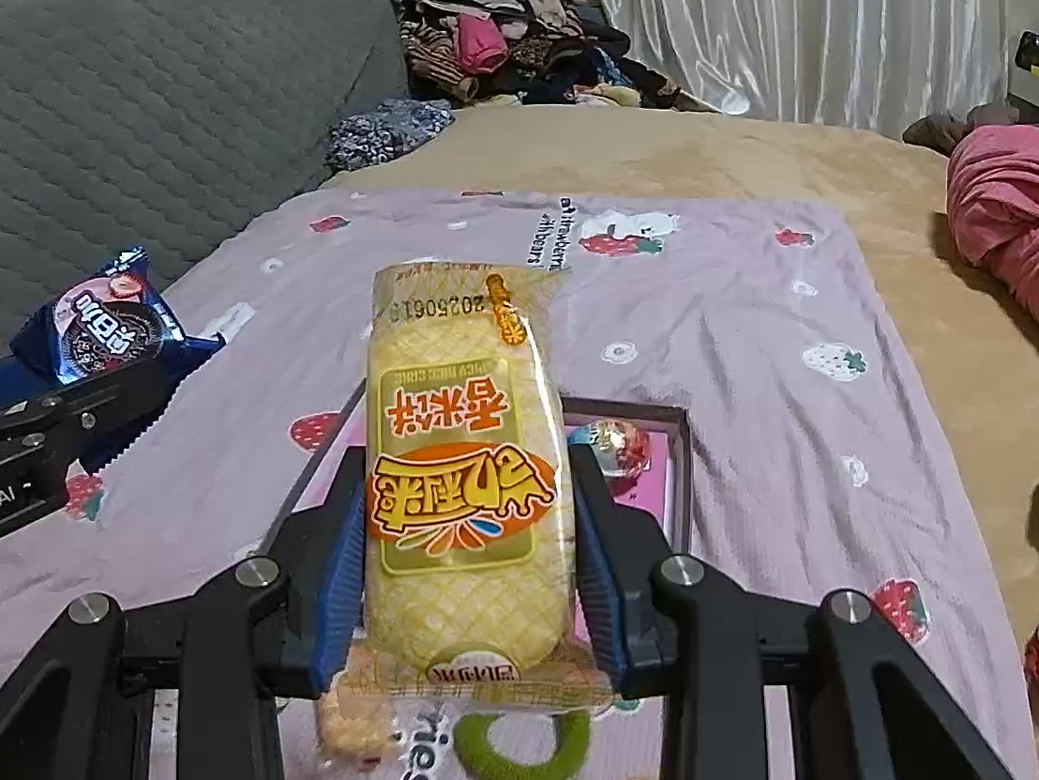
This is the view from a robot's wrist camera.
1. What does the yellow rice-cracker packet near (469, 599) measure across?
It's about 3.7 centimeters across.
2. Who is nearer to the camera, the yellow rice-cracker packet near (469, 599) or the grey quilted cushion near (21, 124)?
The yellow rice-cracker packet is the nearer one.
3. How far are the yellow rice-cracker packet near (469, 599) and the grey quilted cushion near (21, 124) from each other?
It comes to 88.3 centimeters.
